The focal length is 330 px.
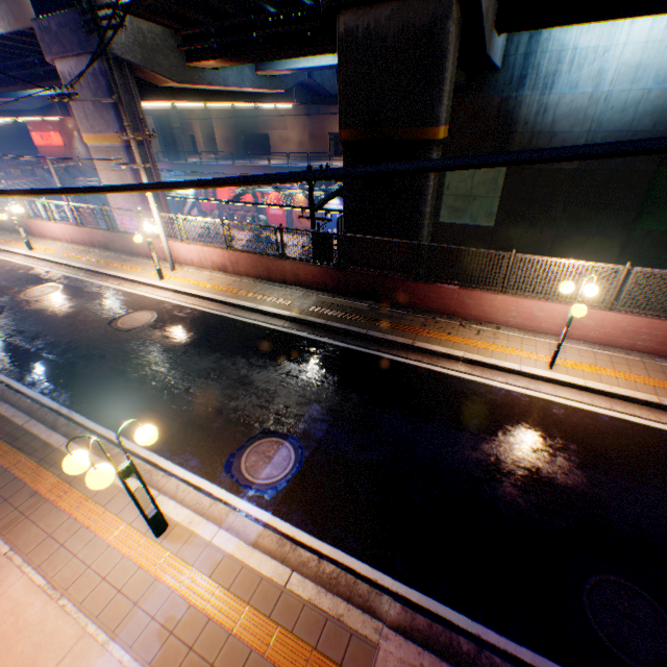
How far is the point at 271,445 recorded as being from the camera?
22.7 feet

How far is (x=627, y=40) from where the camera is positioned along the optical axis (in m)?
13.3

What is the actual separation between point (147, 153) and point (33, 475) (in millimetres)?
15538

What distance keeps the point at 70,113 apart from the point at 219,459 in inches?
2064

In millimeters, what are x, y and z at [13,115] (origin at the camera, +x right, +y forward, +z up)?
(-33903, 35281, 23098)

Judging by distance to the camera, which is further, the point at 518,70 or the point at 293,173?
the point at 518,70

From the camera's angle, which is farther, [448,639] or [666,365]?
[666,365]

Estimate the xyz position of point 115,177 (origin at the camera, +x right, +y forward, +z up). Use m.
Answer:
(-10.94, 16.70, 7.80)

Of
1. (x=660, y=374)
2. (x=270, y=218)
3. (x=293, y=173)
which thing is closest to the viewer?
(x=293, y=173)

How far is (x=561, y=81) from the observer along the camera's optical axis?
1473 cm

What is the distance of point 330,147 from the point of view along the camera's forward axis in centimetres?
5341

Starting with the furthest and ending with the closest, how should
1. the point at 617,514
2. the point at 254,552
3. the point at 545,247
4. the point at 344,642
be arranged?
the point at 545,247 > the point at 617,514 > the point at 254,552 > the point at 344,642

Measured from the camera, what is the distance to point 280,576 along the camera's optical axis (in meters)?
4.75

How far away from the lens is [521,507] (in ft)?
18.6

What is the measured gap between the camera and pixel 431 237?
20.6m

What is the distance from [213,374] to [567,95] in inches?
745

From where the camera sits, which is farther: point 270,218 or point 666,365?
point 270,218

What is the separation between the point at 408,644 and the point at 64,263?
1962 centimetres

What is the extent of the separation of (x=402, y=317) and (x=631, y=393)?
5.81 metres

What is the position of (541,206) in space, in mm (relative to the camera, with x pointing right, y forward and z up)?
(10803, 17328, 6579)

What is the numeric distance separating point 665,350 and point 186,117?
7527 centimetres

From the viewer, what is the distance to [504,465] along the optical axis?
20.9ft

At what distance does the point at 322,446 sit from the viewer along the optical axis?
270 inches
